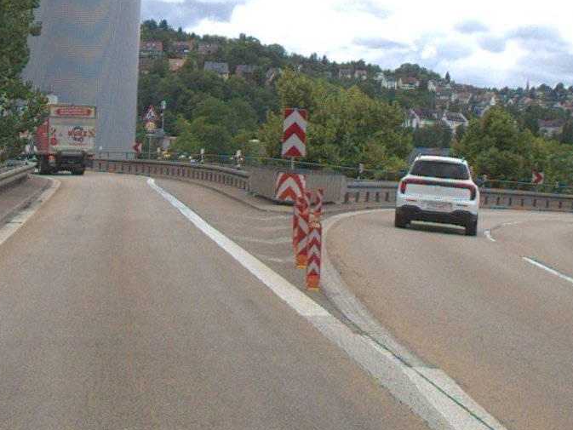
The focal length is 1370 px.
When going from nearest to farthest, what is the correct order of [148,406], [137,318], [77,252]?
1. [148,406]
2. [137,318]
3. [77,252]

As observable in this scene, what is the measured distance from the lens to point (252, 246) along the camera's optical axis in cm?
2206

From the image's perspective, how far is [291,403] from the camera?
844cm

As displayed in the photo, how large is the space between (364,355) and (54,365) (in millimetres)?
2421

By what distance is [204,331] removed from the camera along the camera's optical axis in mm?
11530

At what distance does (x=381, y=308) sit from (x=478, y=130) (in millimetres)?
61679

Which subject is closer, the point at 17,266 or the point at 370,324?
the point at 370,324

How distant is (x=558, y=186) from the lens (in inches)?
2597

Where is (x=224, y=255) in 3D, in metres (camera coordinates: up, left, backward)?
(-0.55, 0.89, -19.75)

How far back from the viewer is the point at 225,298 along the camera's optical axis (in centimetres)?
1418

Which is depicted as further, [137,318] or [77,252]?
[77,252]

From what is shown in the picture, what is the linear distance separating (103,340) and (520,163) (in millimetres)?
63241

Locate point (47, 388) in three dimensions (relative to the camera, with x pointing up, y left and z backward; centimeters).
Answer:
(-104, 150, -858)

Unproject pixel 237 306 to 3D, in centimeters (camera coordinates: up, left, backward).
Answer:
(-85, 47, -1337)

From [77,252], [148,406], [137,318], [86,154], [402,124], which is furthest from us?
[86,154]

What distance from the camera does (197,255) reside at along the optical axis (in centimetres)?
1967

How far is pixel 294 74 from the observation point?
2540 inches

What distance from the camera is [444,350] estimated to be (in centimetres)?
1099

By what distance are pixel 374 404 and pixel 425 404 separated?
32 cm

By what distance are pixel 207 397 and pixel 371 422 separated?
112 centimetres

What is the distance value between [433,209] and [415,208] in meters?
0.42

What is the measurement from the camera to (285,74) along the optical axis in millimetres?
64667

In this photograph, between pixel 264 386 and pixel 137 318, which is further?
pixel 137 318
